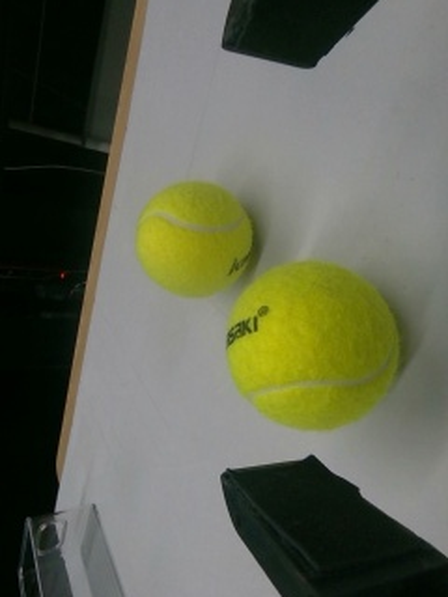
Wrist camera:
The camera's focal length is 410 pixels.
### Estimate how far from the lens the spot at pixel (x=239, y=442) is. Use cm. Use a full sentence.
From the lens, the spot at pixel (x=239, y=442) is about 25.0 cm away.

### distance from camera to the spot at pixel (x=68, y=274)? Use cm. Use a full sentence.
The spot at pixel (x=68, y=274) has a depth from the camera of 174.6 cm.

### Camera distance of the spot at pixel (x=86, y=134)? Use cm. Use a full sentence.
The z-distance from the camera to the spot at pixel (x=86, y=134) is 145.7 cm.

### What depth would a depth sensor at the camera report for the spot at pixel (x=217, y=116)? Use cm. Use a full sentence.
The spot at pixel (x=217, y=116) appears at a camera distance of 27.8 cm.

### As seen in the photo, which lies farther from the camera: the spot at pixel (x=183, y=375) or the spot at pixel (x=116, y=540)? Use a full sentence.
Comparing the spot at pixel (x=183, y=375) with the spot at pixel (x=116, y=540), the object at greater depth is the spot at pixel (x=116, y=540).

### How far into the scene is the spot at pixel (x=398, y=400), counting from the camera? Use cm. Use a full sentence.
Looking through the camera, the spot at pixel (x=398, y=400) is about 16.5 cm away.

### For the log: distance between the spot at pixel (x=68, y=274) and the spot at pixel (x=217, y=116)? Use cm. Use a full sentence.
The spot at pixel (x=68, y=274) and the spot at pixel (x=217, y=116) sit about 161.3 cm from each other.

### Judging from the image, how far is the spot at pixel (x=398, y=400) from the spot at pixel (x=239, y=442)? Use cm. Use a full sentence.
In the real scene, the spot at pixel (x=398, y=400) and the spot at pixel (x=239, y=442) are separated by 11.5 cm, point to point.

